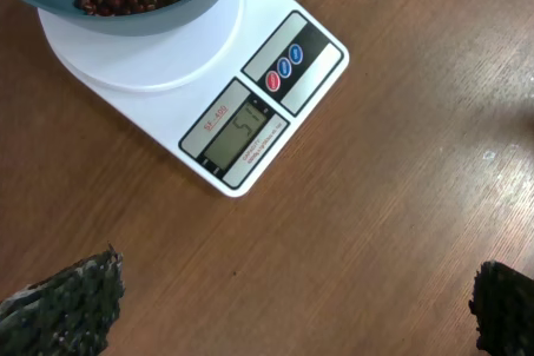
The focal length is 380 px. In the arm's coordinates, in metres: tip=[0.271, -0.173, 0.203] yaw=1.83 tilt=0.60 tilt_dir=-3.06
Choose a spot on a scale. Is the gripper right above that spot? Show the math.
Scale: pixel (245, 125)
Spot straight below the gripper: (270, 223)
Error right in the image ≈ -0.021 m
Error up in the image ≈ 0.074 m
Image right, in the arm's axes = (cos(yaw), sin(yaw)) = (cos(1.83), sin(1.83)) = (-0.256, 0.967)
Image up, in the arm's axes = (-sin(yaw), cos(yaw)) = (-0.967, -0.256)
Move = error right × image right + error up × image up = -0.021 × (-0.256, 0.967) + 0.074 × (-0.967, -0.256) = (-0.066, -0.039) m
Target = tip + move = (0.271, -0.173) + (-0.066, -0.039) = (0.205, -0.212) m
Length of the move = √((-0.066)² + (-0.039)²) = 0.077 m
Lined up (within 0.02 m)? 0.077 ≥ 0.02, so no
